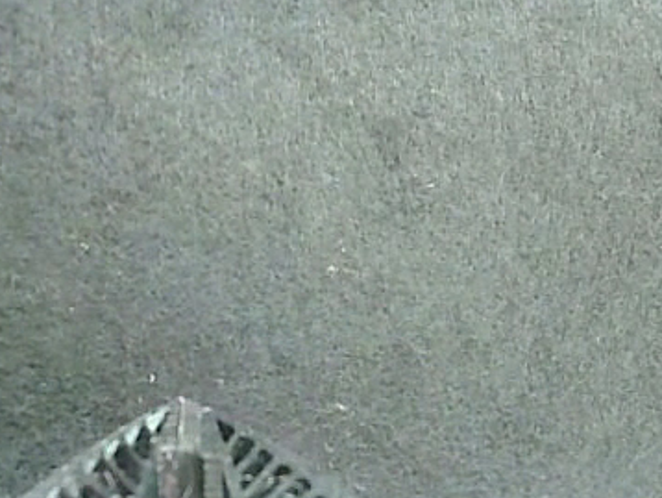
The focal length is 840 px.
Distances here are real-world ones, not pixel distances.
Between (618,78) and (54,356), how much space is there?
137 millimetres

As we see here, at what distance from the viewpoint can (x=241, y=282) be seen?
156mm

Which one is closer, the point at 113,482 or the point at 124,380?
the point at 113,482

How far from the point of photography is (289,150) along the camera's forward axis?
166 mm

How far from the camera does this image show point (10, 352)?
13.8cm

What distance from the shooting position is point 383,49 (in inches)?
7.04

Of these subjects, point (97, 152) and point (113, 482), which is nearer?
point (113, 482)

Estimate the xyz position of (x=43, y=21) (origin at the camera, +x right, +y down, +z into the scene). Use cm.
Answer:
(-5.4, -4.3, 15.5)

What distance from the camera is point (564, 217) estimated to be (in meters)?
0.185

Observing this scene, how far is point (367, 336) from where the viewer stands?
163 millimetres

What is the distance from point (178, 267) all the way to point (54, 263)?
0.022m

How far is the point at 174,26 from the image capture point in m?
0.164

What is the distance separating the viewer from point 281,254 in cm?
16.0

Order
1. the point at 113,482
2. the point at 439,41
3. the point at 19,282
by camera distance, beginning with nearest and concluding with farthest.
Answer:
the point at 113,482, the point at 19,282, the point at 439,41

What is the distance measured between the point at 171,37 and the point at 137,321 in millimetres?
56

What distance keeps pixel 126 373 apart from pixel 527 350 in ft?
0.265

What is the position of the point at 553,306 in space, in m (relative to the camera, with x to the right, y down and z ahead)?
(0.045, 0.012, 0.179)

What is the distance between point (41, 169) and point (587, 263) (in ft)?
0.369

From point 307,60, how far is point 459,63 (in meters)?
0.034

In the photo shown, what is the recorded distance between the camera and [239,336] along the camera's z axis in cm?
15.3

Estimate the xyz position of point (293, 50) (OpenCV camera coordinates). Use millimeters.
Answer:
(-8, -40, 171)

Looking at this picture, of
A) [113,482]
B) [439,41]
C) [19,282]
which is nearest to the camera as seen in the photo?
[113,482]
